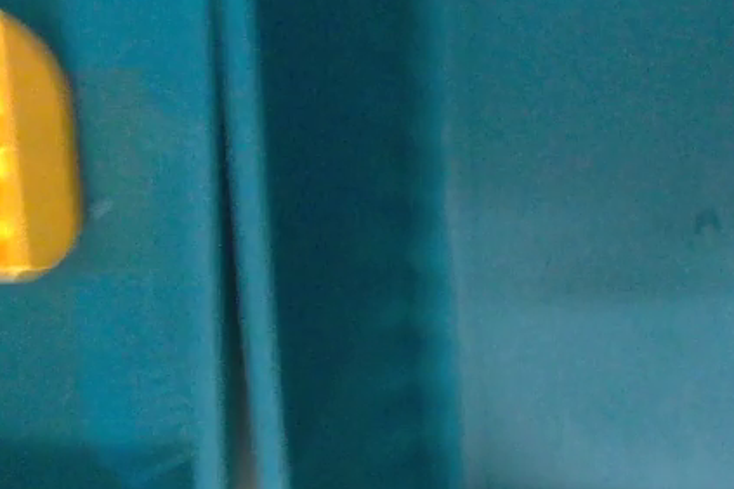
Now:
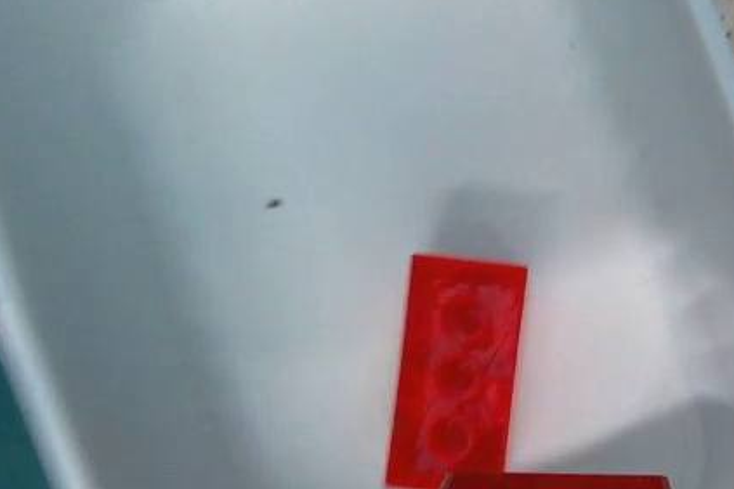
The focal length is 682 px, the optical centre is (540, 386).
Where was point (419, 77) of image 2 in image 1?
out of view
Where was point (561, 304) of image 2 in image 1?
out of view
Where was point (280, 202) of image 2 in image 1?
out of view
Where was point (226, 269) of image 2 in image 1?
out of view
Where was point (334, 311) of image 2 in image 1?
out of view
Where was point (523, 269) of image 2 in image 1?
out of view
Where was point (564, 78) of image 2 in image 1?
out of view
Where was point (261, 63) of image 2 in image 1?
out of view
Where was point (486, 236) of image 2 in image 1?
out of view
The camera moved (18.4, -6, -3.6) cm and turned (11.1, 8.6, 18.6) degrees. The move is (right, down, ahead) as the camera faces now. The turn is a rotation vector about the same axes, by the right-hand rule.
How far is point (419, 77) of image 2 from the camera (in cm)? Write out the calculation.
Match in image 1: out of view, so can't triangulate
Depth ≈ 20.7 cm
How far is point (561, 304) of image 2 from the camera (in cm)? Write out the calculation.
Match in image 1: out of view, so can't triangulate
Depth ≈ 20.6 cm
